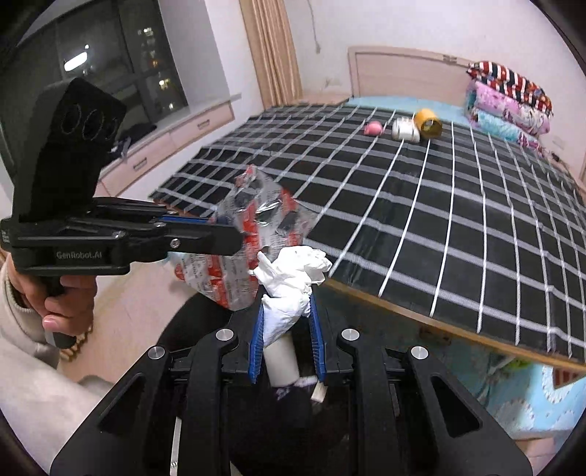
[request] Camera-wise, the spot at x=216, y=389 or the crumpled white tissue at pixel x=289, y=281, which is closer?
[reply] spot at x=216, y=389
[request] I'd like the distance from the camera to the spot at x=340, y=172. I need it in centimeters. Digits only.
[reply] 30.9
[request] Could you work out the distance between the crumpled white tissue at pixel x=289, y=281 and the spot at x=340, y=172, in centimeters? Digits only.
[reply] 24.2
[request] Which sits further from the lens, the spot at x=295, y=346 or the spot at x=408, y=178?
[reply] spot at x=295, y=346
[request] Please tell me whether the spot at x=461, y=125 or the spot at x=393, y=222 is farther from the camera.
[reply] spot at x=461, y=125
[request] What's the camera depth reading for the spot at x=297, y=262, in centimeters? Digits only.
[reply] 12.0
